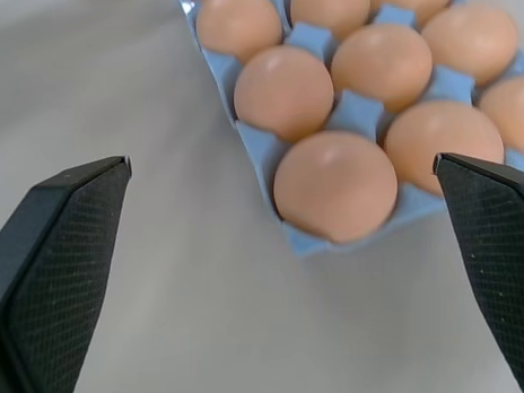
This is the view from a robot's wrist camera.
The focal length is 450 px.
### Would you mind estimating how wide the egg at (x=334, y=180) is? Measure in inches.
1.7in.

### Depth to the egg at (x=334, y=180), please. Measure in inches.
6.1in.

